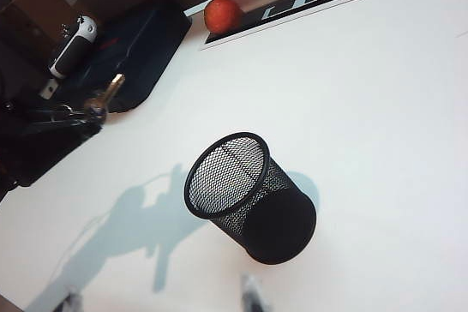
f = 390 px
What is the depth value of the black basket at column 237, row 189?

Roughly 39.3 centimetres.

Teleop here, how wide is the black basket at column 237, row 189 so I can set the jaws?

Roughly 7.2 centimetres.

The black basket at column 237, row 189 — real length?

Roughly 12.9 centimetres.

